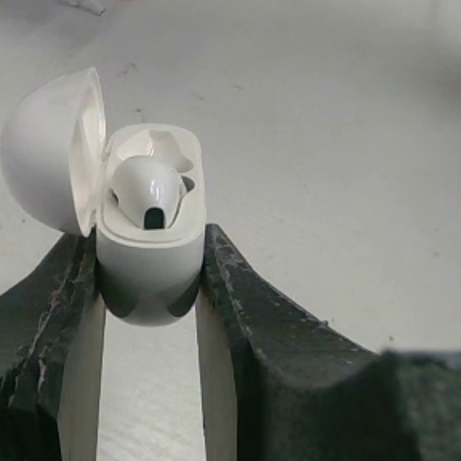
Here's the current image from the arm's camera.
**What's the depth of the white earbud in this frame?**
~11.6 cm.

**How far off is the white charging case at pixel (60,157) from the white earbud at pixel (148,188)?**
~1.7 cm.

**Ignore everything else; how wide is the white earbud?**
~1.4 cm.

